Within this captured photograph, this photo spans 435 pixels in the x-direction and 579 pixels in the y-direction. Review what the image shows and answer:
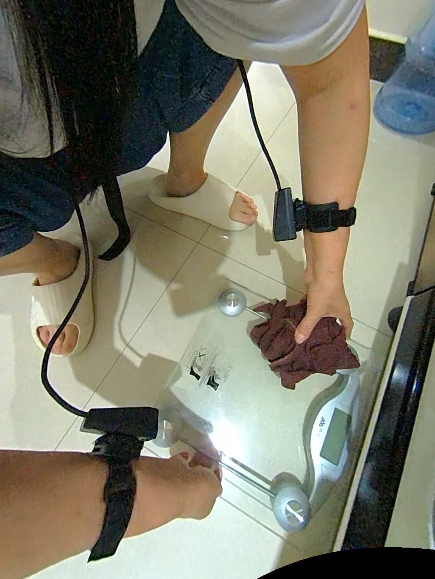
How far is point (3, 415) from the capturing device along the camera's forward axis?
1.290 feet

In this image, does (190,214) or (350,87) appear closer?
(350,87)

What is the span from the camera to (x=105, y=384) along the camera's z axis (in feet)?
1.375

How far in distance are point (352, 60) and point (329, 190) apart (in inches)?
4.54

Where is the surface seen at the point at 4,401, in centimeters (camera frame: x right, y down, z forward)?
(-37.3, 19.6, 40.5)

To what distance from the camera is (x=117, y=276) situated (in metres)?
0.507

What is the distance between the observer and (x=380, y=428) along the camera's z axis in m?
0.338

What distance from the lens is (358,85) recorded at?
8.72 inches

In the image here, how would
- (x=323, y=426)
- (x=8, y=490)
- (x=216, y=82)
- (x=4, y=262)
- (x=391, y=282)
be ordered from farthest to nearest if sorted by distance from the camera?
(x=391, y=282) > (x=323, y=426) > (x=4, y=262) > (x=216, y=82) > (x=8, y=490)

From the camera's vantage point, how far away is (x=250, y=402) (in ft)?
1.349

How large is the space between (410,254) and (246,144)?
48.7cm

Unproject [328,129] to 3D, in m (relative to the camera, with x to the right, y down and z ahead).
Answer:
(0.122, -0.176, 0.250)

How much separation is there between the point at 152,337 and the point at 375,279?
1.617ft

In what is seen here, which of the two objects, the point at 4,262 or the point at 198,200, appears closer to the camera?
the point at 4,262

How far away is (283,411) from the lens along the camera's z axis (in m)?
0.404

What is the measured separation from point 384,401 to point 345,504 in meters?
0.152

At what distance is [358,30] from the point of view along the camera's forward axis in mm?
206

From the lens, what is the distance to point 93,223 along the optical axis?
1.658ft

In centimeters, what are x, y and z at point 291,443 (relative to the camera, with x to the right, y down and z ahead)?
(12.3, 25.6, 38.5)

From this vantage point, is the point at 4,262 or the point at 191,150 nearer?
the point at 4,262

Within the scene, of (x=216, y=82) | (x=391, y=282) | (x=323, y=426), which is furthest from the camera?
(x=391, y=282)

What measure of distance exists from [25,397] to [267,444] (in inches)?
17.33

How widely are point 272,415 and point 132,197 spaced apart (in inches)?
20.93
